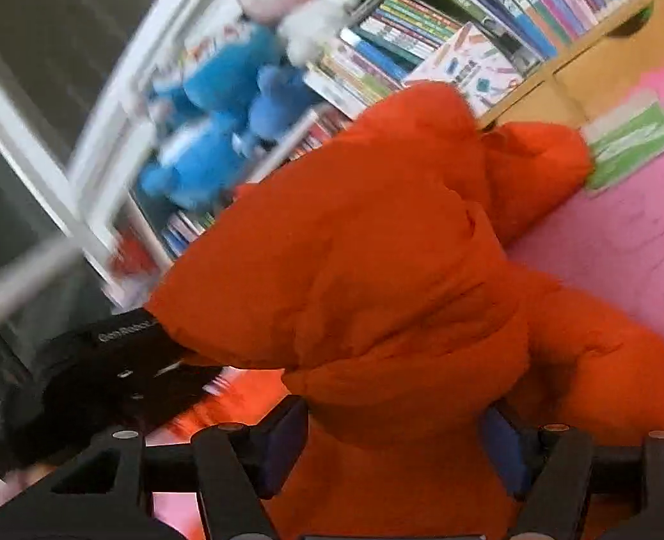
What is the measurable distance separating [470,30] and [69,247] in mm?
1030

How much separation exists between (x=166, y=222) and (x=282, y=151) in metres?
0.25

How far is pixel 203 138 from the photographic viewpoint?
0.71 m

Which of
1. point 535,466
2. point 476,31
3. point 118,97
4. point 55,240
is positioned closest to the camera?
point 535,466

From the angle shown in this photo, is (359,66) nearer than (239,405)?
No

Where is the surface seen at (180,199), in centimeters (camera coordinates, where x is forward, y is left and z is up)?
(75.9, 25.2, 11.6)

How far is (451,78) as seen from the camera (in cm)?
52.1

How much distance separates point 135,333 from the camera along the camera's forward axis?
0.23 metres

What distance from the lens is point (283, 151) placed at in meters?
0.67

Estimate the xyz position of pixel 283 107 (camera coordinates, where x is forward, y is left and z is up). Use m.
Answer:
(0.662, 0.074, 0.232)

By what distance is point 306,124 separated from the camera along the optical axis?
63.4 cm

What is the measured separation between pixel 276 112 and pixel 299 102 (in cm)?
3.6

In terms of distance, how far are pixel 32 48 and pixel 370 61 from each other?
1037 millimetres

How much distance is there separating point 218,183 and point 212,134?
7.9 centimetres

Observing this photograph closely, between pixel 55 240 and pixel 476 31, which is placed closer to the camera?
pixel 476 31

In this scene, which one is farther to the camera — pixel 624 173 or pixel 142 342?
pixel 624 173

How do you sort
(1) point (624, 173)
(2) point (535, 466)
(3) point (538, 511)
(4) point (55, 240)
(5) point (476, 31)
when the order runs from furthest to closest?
(4) point (55, 240)
(5) point (476, 31)
(1) point (624, 173)
(2) point (535, 466)
(3) point (538, 511)

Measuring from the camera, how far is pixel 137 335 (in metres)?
0.23

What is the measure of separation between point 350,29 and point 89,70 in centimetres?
78.7

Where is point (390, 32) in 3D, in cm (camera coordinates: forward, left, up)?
(58.7, -7.0, 32.0)

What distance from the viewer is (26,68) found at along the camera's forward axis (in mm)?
1060

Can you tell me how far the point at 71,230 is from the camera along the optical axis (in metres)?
1.10

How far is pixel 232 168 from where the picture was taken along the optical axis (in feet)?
2.38
